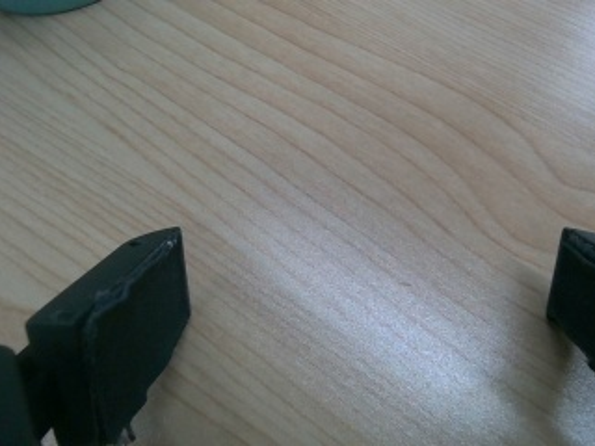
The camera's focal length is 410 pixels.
### How far into the scene is the spot at <38, 84>, counting from the camera (cm)?
The spot at <38, 84> sits about 14.4 centimeters away.

### How far into the scene is the spot at <142, 90>, counting from the camera (cm)?
The spot at <142, 90> sits about 13.9 centimeters away.

### How far into the scene is the spot at <528, 142>, counting from the camera (cm)?
The spot at <528, 142> sits about 11.8 centimeters away.

### How far into the scene is the spot at <383, 292>, counting from the camera (cm)?
The spot at <383, 292> sits about 10.0 centimeters away.

### How far into the scene is the spot at <428, 116>, counting from the camera (cm)?
The spot at <428, 116> sits about 12.5 centimeters away.

